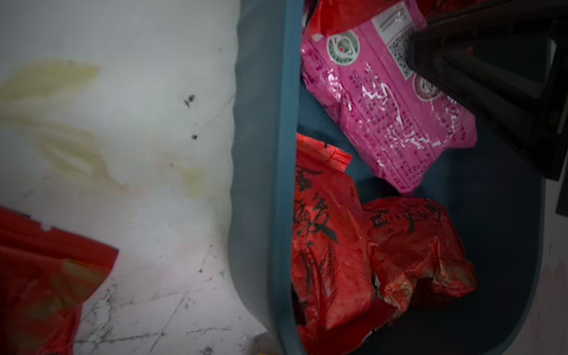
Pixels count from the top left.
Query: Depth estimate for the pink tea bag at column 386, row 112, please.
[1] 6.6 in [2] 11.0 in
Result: 1
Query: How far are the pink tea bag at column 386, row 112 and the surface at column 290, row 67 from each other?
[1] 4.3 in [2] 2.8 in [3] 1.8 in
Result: 2
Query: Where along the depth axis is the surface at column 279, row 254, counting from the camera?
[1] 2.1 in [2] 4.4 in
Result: 2
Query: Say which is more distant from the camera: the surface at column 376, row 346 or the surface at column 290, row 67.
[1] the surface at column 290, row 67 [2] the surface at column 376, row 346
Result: 2
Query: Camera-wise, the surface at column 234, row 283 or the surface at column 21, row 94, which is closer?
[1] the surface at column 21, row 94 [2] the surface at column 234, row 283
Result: 1
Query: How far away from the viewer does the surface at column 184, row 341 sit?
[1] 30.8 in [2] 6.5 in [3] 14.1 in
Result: 2
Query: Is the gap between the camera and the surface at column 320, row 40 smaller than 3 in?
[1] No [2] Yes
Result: 1
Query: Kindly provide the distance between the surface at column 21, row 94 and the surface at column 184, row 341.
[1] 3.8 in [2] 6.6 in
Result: 1
